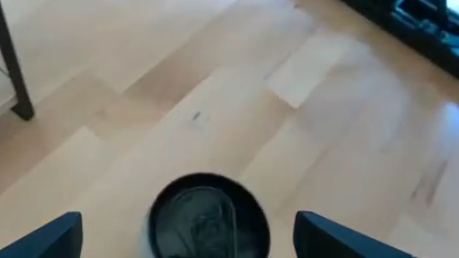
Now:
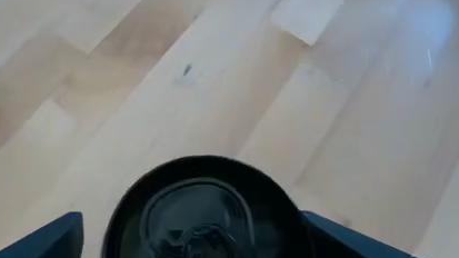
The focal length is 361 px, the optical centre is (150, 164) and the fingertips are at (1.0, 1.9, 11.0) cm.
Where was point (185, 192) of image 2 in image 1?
[198, 190]
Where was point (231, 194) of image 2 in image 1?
[227, 202]
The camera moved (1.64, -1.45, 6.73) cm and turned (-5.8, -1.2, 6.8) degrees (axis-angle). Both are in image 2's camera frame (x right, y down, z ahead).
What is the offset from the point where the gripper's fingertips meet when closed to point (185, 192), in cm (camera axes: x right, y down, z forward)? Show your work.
In image 1: (198, 190)
Lens distortion: small
With the camera's turn undone = (198, 190) rotated by (5.8, 1.2, -6.8) degrees = (206, 147)
Disparity in y = 147 − 192 = -45 px
Pixels from centre = 147 − 164 = -17 px
Depth = (focal length × move down − pixels from centre × move ahead) / disparity = (361 × (-1.45) − (-17) × 6.73) / (-45) = (-523.45 − (-114.41)) / (-45) = -409.04 / (-45) = 9.1 cm
Right of the camera = (x − centre x) × depth / focal length = (185 − 150) × 9.1 / 361 = 0.9 cm
Down from the camera = (y − centre y) × depth / focal length = (192 − 164) × 9.1 / 361 = 0.7 cm
Offset = (right, down, depth) − fingertips = (0.9, 0.7, 9.1) − (1.0, 1.9, 11.0) = (-0.1, -1.2, -1.9) cm
Would the fingertips close on that exact spot? maybe
